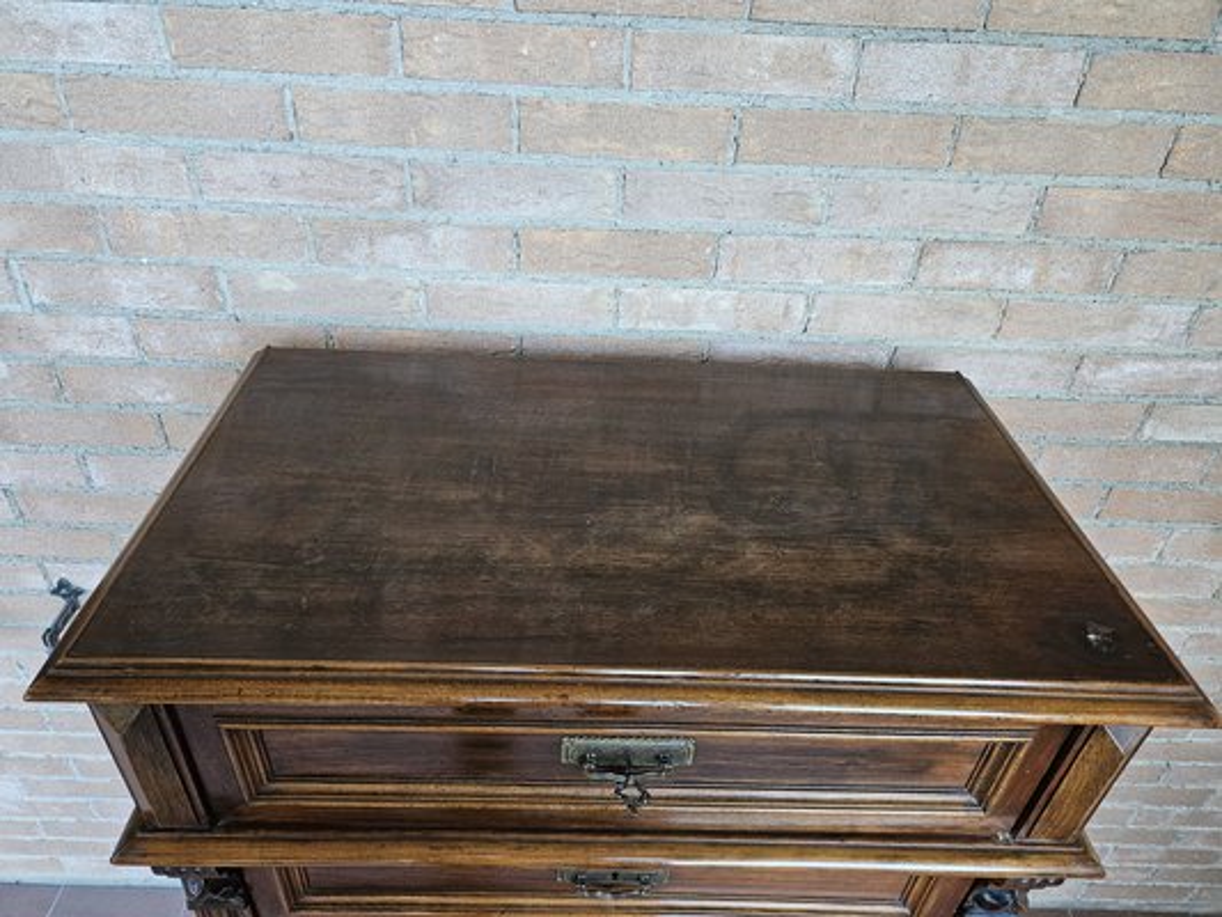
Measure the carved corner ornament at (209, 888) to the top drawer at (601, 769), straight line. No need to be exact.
42 cm
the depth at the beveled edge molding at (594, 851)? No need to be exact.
106 cm
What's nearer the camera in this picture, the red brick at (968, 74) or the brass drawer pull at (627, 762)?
the brass drawer pull
